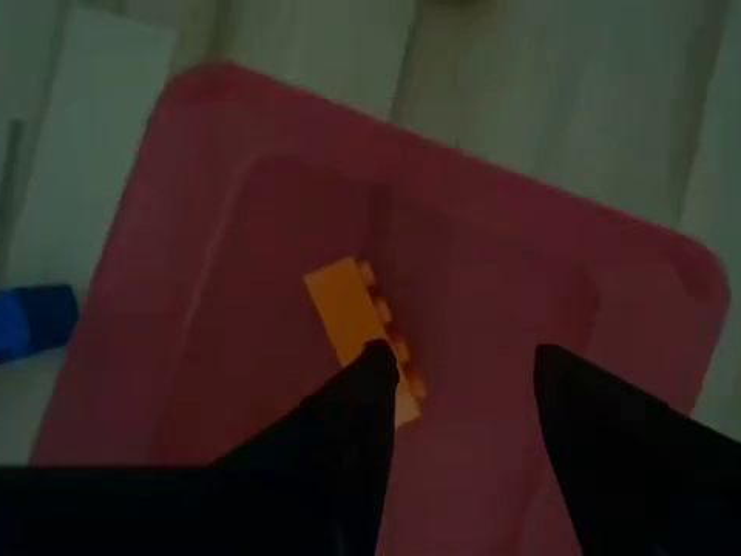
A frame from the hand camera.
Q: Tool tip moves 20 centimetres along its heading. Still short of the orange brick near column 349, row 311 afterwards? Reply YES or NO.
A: NO
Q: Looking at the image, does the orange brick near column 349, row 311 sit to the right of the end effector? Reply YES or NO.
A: NO
